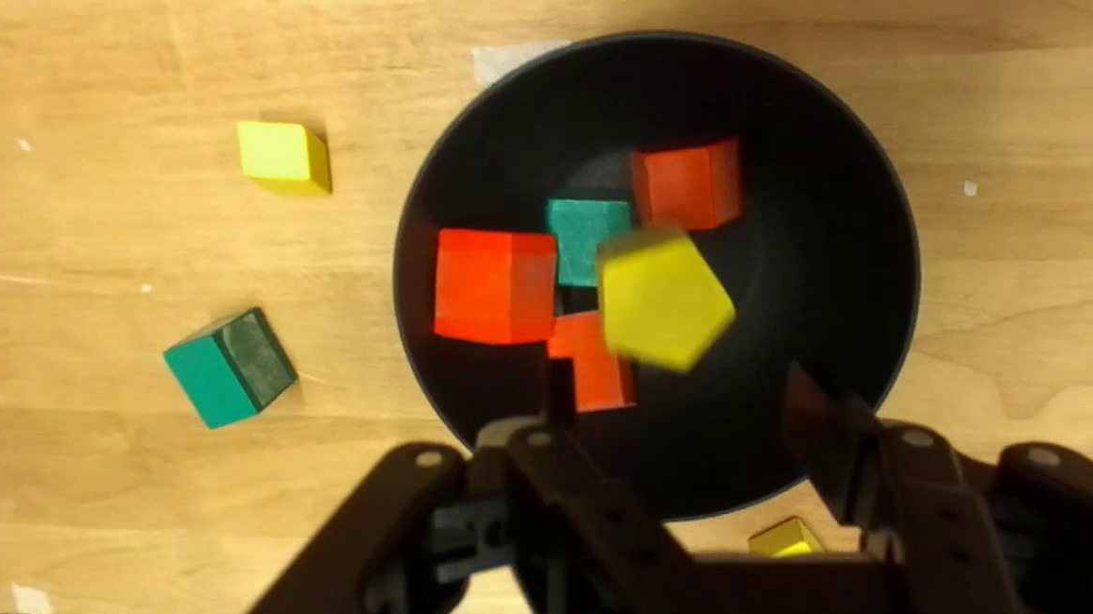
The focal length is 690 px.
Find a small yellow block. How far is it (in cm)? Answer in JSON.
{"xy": [285, 157], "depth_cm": 27.0}
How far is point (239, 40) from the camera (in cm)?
27.5
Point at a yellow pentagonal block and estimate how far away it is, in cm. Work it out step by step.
Pixel: (663, 298)
Edges: (604, 334), (707, 265)
Size in the image = √((707 - 604)² + (334 - 265)²) = 124 px
Physical size ≈ 4.0 cm
Distance = focal length × physical size / size in the image = 690 × 4.0 / 124 = 22.3 cm
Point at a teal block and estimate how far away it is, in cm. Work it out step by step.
Pixel: (230, 366)
Edges: (207, 326), (257, 413)
Size in the image = √((257 - 207)² + (413 - 326)²) = 100 px
Physical size ≈ 4.2 cm
Distance = focal length × physical size / size in the image = 690 × 4.2 / 100 = 29.0 cm
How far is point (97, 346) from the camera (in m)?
0.342
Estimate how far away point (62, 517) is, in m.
0.392
